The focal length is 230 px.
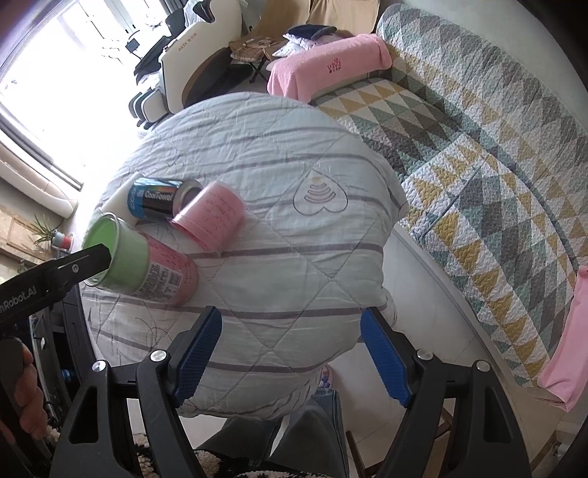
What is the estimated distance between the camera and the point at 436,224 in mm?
568

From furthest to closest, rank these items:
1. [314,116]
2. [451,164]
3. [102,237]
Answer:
[451,164]
[314,116]
[102,237]

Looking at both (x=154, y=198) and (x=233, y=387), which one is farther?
(x=154, y=198)

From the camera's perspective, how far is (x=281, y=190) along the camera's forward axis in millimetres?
272

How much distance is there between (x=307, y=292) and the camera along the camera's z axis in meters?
0.227

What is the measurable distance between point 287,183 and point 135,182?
8.62 inches

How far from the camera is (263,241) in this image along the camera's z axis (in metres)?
0.255

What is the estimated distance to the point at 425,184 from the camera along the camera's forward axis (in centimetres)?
59.5

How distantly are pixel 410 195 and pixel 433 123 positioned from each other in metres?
0.421

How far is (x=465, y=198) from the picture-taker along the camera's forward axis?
0.541 m

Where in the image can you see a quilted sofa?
[478,154]

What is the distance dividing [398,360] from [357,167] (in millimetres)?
248

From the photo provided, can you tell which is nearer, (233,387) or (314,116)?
(233,387)

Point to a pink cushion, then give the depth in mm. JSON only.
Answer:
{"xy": [327, 70], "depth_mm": 679}

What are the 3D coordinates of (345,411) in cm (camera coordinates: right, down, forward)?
(22.7, 65.0, 74.0)

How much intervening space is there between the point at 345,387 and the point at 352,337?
724mm

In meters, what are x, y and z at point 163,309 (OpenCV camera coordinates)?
(-0.163, 0.074, 0.253)

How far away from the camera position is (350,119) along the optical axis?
71.8cm

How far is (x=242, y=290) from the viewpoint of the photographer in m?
0.241
